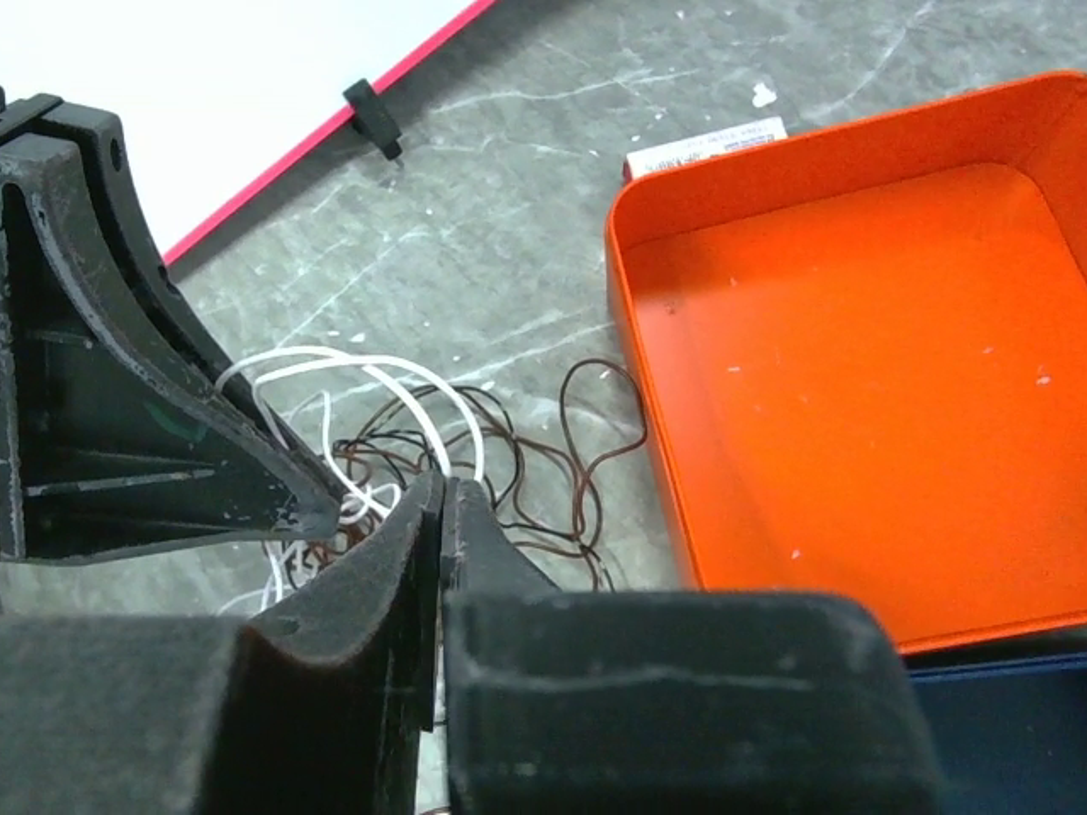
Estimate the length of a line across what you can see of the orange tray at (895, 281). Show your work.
Actual span ≈ 19.5 cm
Edges: (863, 121), (991, 637)
Span in pixels = √((991 - 863)² + (637 - 121)²) = 532 px
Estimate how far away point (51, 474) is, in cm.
17.2
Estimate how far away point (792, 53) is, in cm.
34.8
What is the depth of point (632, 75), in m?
0.361
